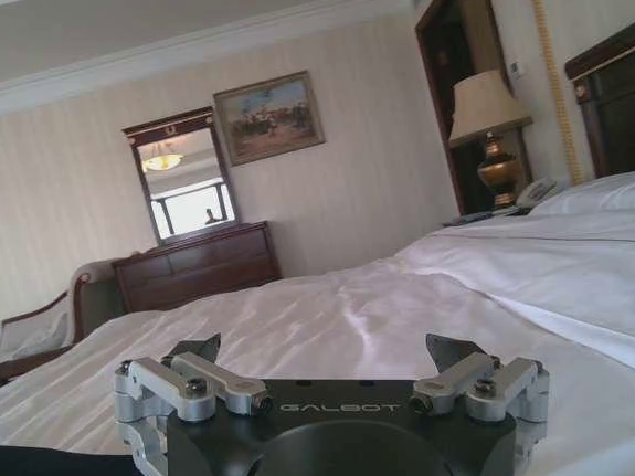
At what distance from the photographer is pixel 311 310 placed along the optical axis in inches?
40.33

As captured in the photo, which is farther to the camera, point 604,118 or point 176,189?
point 176,189

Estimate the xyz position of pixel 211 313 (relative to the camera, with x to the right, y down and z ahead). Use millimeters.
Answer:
(-313, 222, 1267)

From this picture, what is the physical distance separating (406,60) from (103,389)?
11.468 ft

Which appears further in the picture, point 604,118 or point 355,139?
point 355,139

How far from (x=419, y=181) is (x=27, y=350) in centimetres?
312.8

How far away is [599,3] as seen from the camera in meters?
1.725

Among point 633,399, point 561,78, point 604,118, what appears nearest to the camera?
point 633,399

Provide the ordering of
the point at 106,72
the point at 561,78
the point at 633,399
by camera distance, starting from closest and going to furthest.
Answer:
the point at 633,399 < the point at 561,78 < the point at 106,72

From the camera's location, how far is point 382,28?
3.562 m

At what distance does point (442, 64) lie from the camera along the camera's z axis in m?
3.429

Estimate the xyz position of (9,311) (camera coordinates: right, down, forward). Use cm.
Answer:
(-252.3, 60.7, 343.6)

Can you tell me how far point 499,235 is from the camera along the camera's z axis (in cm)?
102.7

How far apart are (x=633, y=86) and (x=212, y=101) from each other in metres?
2.799

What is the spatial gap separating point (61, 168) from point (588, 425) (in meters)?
3.909

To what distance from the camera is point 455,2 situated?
294.4 centimetres

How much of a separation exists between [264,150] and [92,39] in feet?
4.846

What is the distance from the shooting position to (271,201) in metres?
3.551

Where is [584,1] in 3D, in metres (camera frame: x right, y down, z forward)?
(1.086, -0.962, 1.792)

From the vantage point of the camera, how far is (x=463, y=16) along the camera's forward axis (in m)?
2.697

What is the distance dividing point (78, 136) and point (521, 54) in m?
3.209

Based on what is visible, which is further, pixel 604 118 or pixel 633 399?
pixel 604 118

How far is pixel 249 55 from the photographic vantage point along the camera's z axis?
11.488ft
